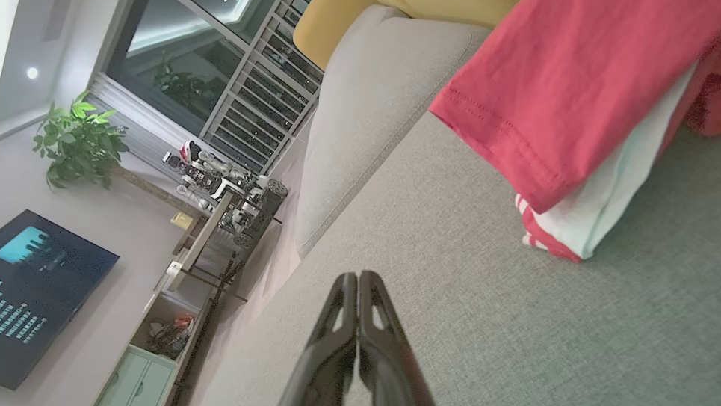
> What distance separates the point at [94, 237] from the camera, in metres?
2.93
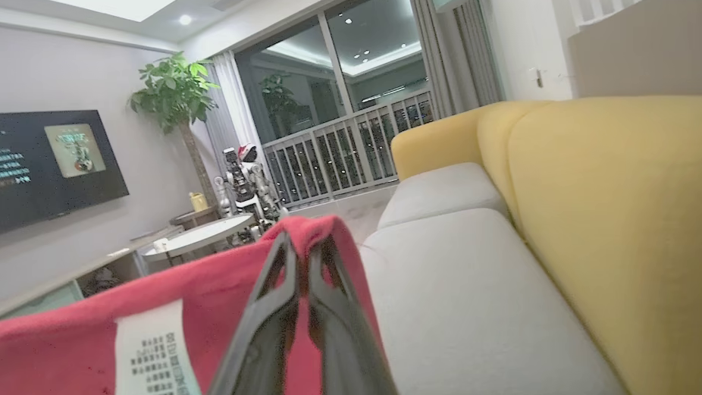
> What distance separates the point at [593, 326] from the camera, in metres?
0.74
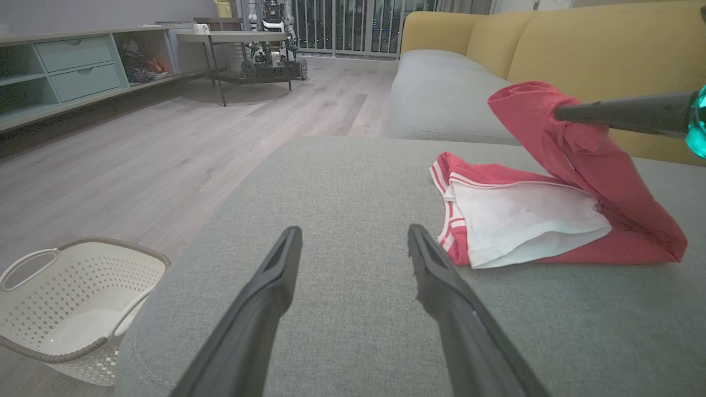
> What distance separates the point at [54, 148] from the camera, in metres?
1.31
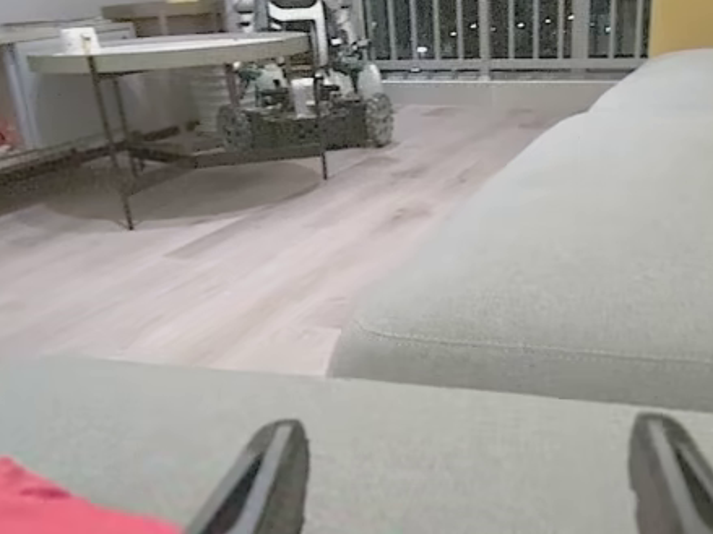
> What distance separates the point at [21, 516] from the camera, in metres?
0.31
